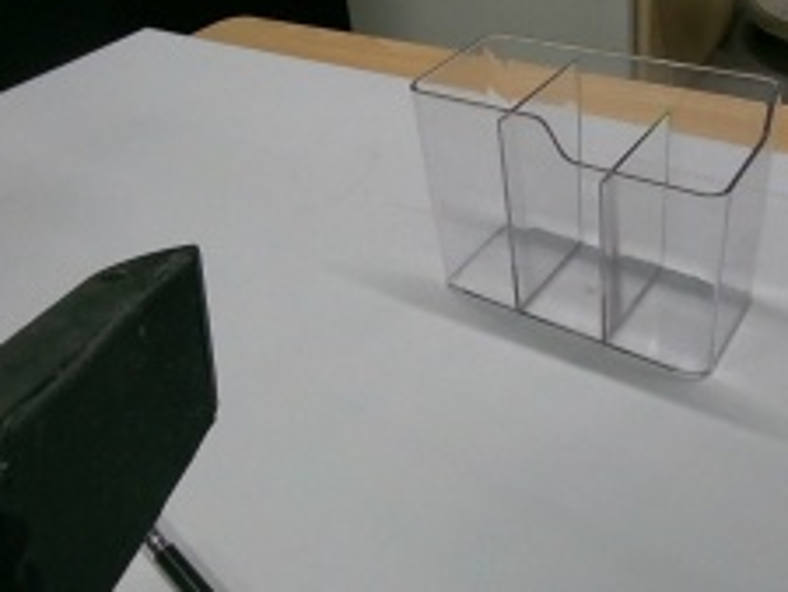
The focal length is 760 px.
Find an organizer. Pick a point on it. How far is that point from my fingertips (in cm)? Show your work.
Where the fingertips would meet: at (548, 285), depth ≈ 11.2 cm
Organizer: at (586, 250), depth ≈ 28.3 cm
Ahead = object depth − fingertip depth = 28.3 − 11.2 = 17.1 cm
Right of the fingertips ≈ 2.8 cm
Down from the fingertips ≈ -0.1 cm
Distance = √(ahead² + right² + down²) = √(17.1² + 2.8² + (-0.1)²) = 17.3 cm
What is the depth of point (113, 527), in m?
0.070
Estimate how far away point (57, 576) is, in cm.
6.2
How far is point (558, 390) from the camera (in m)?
0.292
